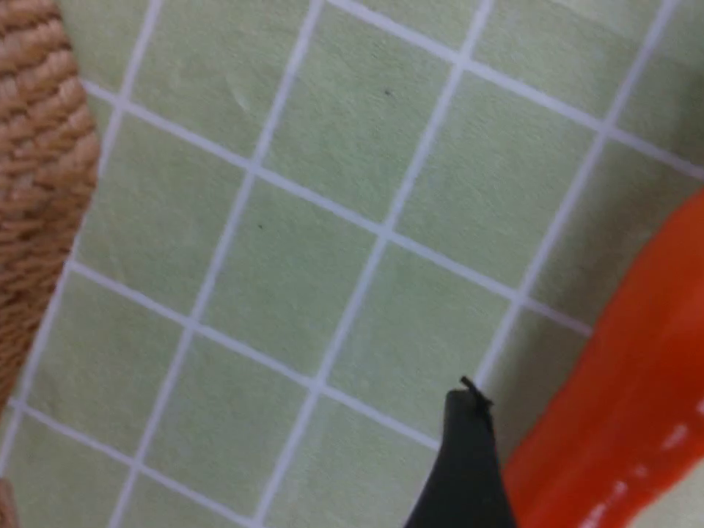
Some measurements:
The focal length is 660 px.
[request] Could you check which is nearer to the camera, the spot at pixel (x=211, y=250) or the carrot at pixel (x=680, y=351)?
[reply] The carrot at pixel (x=680, y=351).
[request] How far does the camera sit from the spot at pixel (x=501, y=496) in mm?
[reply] 78 millimeters.
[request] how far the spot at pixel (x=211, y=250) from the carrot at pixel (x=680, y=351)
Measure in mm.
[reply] 120 millimeters.
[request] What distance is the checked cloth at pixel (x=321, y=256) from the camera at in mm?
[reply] 179 millimeters.
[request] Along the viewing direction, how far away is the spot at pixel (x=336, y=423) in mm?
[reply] 185 millimeters.
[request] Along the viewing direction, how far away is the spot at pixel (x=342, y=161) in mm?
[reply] 175 millimeters.
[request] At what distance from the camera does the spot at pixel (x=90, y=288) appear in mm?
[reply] 193 millimeters.
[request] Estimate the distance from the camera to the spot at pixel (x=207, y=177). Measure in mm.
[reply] 182 millimeters.
